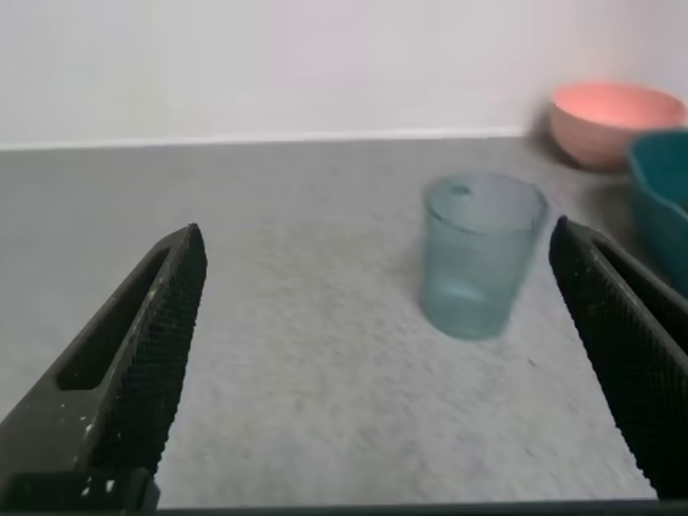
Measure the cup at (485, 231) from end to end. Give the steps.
Actual size ≈ 13.1 cm
Edge pixels: (480, 340), (488, 172)
Apparent size = √((488 − 480)² + (340 − 172)²) = 168 px
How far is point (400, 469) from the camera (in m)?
0.282
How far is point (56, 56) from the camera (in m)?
0.613
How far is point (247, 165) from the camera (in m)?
0.608
